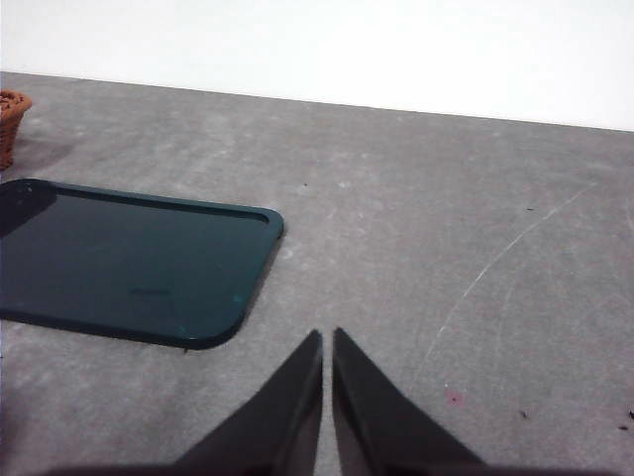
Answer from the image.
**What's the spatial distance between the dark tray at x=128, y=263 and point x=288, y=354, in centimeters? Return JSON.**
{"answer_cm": 15}

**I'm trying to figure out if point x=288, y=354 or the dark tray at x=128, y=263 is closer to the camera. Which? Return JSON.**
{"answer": "point x=288, y=354"}

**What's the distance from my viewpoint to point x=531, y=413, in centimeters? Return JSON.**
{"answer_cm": 24}

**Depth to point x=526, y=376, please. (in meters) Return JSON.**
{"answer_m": 0.27}

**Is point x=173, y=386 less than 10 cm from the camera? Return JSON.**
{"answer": false}

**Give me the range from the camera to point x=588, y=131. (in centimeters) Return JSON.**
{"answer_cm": 65}

